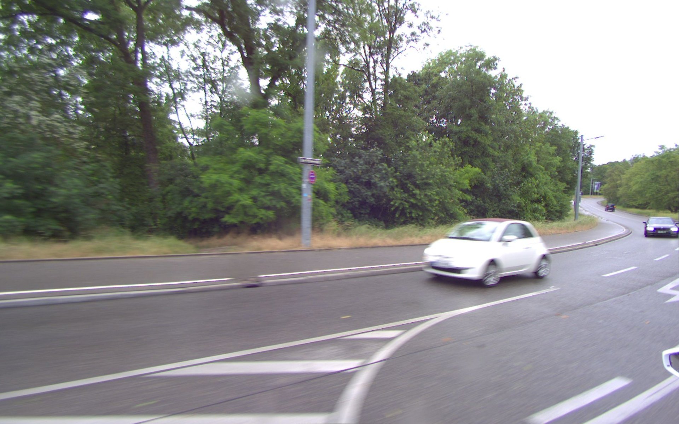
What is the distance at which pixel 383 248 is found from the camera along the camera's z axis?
1234cm

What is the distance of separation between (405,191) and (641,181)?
76.2 meters

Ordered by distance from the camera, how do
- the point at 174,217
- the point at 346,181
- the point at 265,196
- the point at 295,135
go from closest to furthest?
the point at 265,196, the point at 295,135, the point at 174,217, the point at 346,181

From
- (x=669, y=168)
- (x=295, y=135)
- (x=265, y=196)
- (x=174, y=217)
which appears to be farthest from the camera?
(x=669, y=168)

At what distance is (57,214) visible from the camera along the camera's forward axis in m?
10.8

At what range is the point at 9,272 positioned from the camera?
6792 mm

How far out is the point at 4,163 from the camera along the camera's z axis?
32.1 ft

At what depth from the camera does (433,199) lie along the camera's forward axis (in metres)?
20.4

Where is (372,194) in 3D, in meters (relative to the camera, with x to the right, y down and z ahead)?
(1.82, -1.13, 20.88)

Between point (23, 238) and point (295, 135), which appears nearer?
point (23, 238)

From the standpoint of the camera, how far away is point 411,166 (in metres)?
24.4

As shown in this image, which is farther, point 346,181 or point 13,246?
point 346,181

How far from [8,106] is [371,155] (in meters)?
15.2

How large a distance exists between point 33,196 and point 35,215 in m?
0.87

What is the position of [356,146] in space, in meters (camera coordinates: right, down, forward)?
(0.92, -4.10, 21.77)

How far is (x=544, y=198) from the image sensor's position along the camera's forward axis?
32107 mm

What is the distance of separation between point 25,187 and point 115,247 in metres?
4.24

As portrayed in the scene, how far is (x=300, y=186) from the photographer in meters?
13.9

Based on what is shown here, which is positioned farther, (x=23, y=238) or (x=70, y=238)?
(x=70, y=238)

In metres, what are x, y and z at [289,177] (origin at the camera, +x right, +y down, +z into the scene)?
(-2.17, -1.48, 14.35)

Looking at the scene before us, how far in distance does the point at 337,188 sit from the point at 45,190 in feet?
41.0

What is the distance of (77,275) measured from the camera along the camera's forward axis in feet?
22.4

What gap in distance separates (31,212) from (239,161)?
6.74 metres
